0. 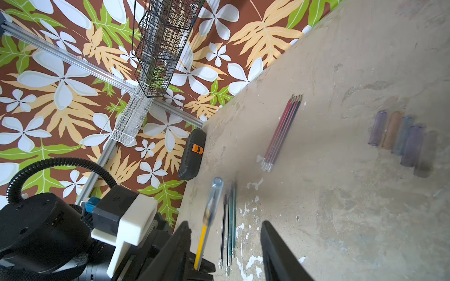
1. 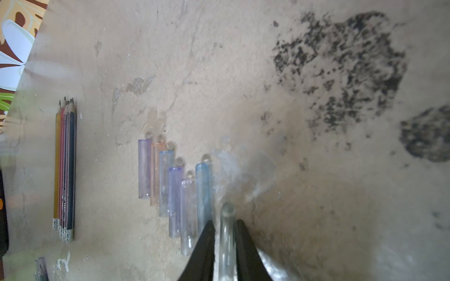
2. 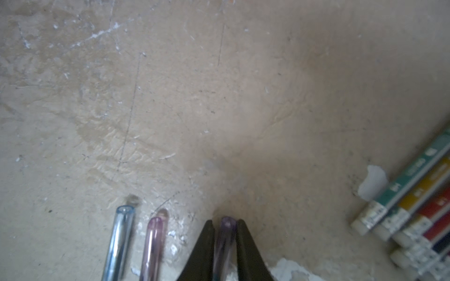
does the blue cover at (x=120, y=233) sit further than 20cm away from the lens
No
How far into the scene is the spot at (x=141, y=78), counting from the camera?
About 10.4cm
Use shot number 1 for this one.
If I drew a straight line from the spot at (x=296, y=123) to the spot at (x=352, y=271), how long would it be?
About 6.9cm
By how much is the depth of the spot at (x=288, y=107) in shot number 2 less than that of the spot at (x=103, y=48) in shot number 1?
8.1cm
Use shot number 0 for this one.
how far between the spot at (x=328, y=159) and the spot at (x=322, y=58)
About 22.8cm
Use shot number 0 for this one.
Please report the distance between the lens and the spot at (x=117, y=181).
About 75.5cm
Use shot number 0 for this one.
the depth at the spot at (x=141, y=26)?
About 56.2cm
